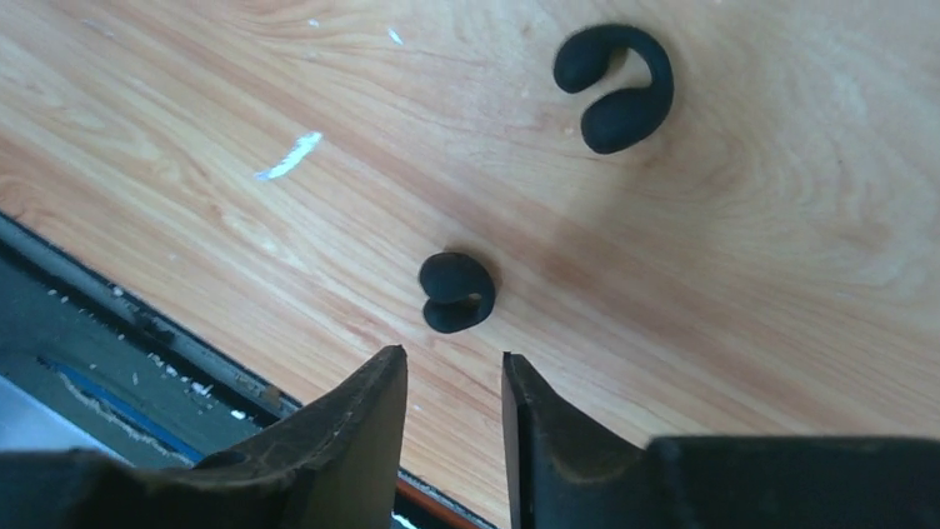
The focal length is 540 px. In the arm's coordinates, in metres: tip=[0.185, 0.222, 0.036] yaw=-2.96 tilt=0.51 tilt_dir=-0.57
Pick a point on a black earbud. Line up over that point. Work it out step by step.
Black earbud: pixel (458, 287)
Where the gripper would land: (477, 326)
Error right in the image ≈ -0.004 m
Error up in the image ≈ 0.015 m
Image right, in the arm's axes = (cos(yaw), sin(yaw)) = (cos(-2.96), sin(-2.96)) = (-0.984, -0.181)
Image up, in the arm's axes = (-sin(yaw), cos(yaw)) = (0.181, -0.984)
Move = error right × image right + error up × image up = -0.004 × (-0.984, -0.181) + 0.015 × (0.181, -0.984) = (0.007, -0.014) m
New position = tip + move = (0.185, 0.222) + (0.007, -0.014) = (0.192, 0.208) m
Length of the move = √(0.007² + (-0.014)²) = 0.016 m
Lined up before moving (within 0.02 m)? 0.016 < 0.02, so yes
